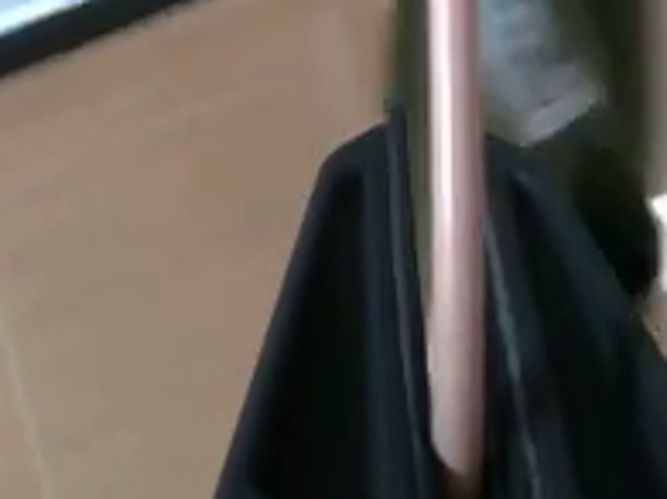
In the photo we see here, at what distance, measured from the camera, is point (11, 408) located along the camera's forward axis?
1.396m

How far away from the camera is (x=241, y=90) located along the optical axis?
1697 mm

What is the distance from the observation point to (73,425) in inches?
53.30

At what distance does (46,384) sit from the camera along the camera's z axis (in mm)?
1408

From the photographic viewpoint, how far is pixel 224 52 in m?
1.763

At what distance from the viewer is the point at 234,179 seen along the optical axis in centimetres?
157.2

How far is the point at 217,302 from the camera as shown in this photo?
142.7 cm

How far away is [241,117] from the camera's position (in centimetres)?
165.7
